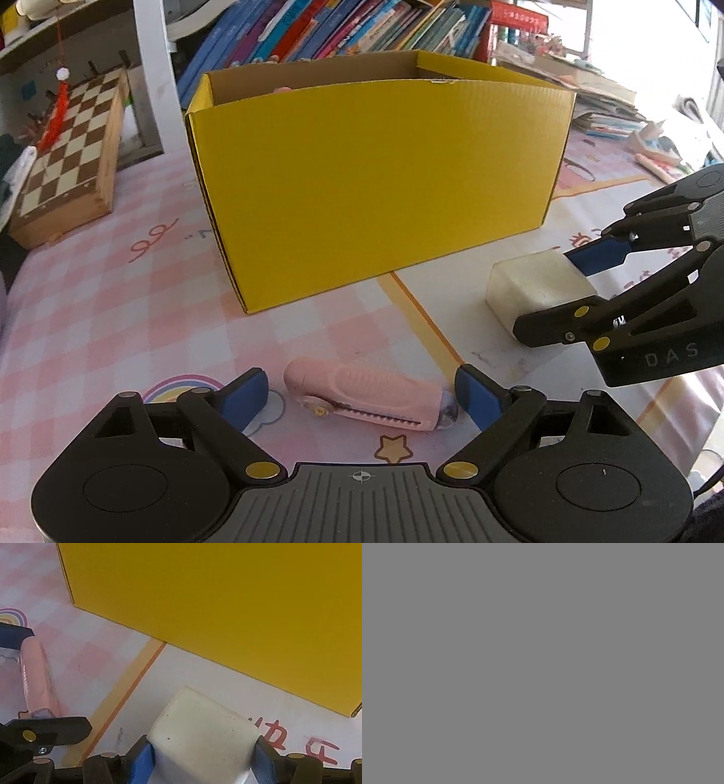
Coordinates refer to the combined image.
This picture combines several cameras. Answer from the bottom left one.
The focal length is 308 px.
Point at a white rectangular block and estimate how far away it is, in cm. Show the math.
Location: (205, 745)
Endpoints: (155, 721), (249, 773)
Apparent size = √((249 - 155)² + (773 - 721)²) = 107 px
Real size ≈ 4.9 cm
Distance from the camera = focal length · real size / apparent size = 308 · 4.9 / 107 = 14.1 cm
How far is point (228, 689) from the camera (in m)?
0.202
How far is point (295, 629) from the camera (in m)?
0.160
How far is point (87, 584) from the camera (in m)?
0.215
